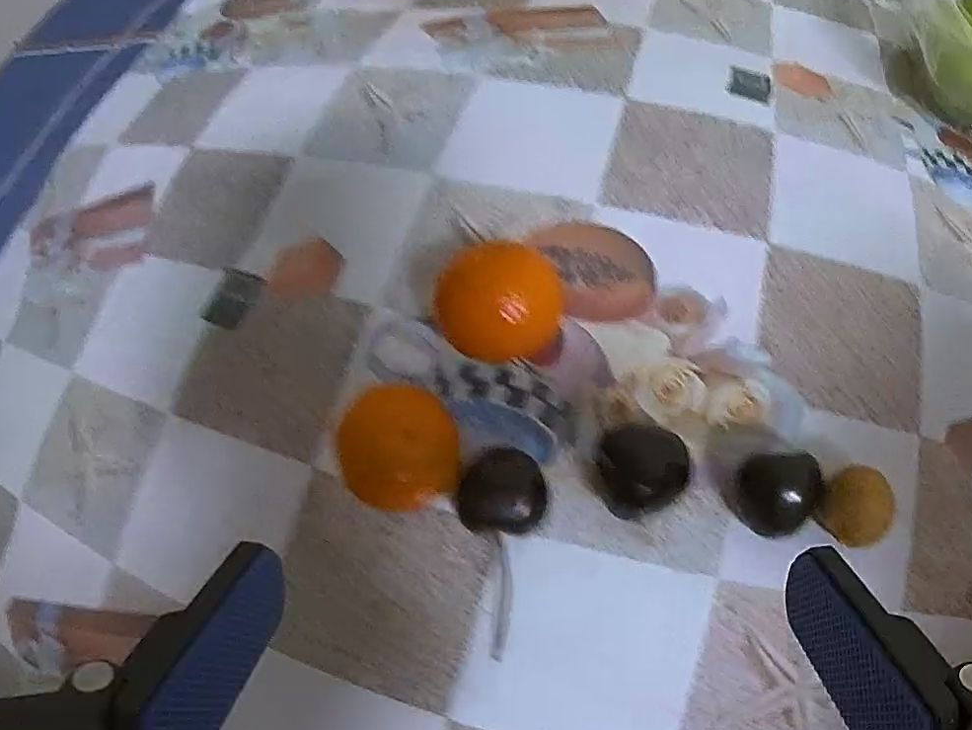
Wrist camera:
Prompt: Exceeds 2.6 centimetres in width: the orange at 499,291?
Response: Yes

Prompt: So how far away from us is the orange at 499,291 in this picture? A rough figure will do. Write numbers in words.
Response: Eighteen centimetres

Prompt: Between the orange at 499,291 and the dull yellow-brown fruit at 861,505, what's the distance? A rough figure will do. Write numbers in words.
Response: Twelve centimetres

